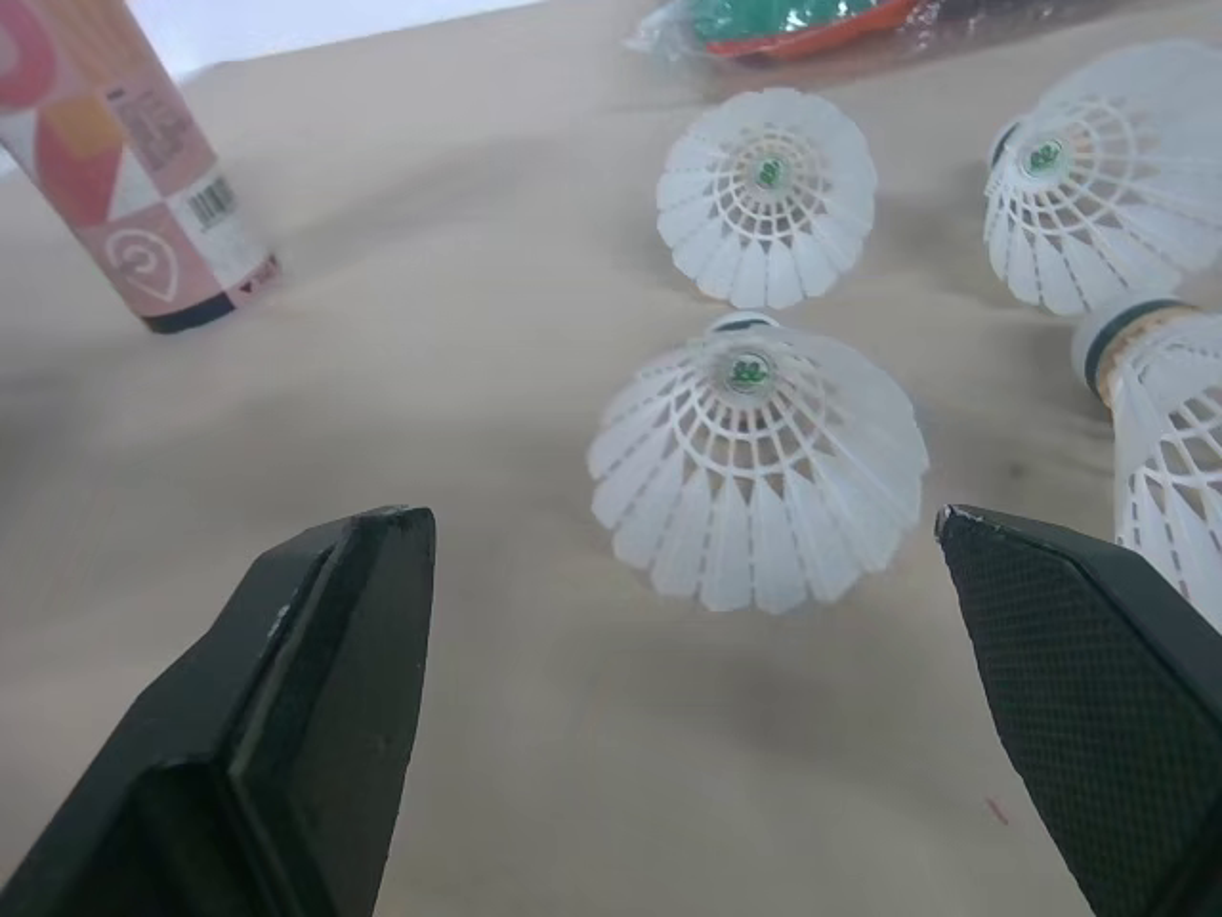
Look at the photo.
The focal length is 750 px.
**Question:** Could a parallel gripper set to 12 cm close around the white shuttlecock @ (766,190)? Answer yes or no.
**Answer:** yes

